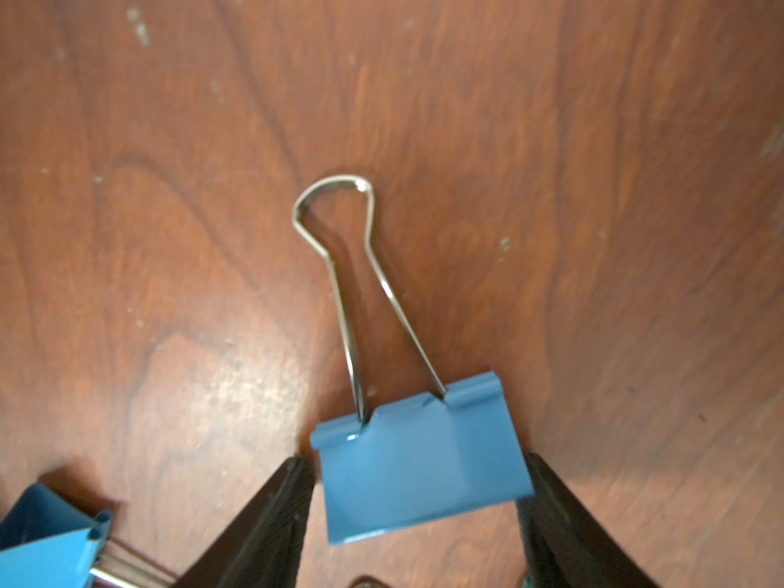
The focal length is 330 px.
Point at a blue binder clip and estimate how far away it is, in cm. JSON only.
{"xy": [427, 460], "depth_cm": 7.9}
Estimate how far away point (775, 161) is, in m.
0.071
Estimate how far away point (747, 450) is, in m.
0.092
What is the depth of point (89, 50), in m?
0.067
